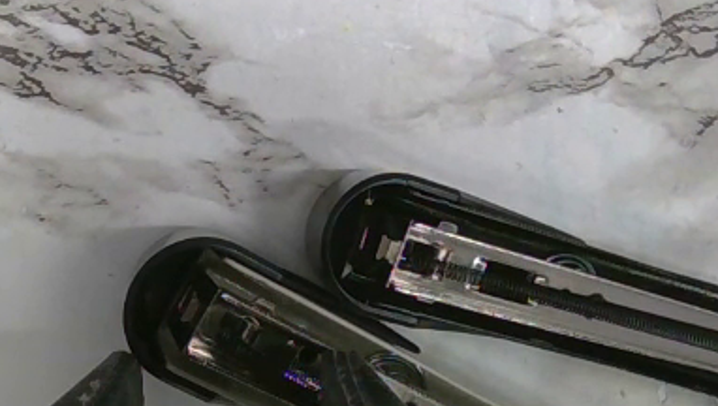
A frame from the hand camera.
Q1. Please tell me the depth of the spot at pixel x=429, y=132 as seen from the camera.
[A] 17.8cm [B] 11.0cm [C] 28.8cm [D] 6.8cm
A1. A

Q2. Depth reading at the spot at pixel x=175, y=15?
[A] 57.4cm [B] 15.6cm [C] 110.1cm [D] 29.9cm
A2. B

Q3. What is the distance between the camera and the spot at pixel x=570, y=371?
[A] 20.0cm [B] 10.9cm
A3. A

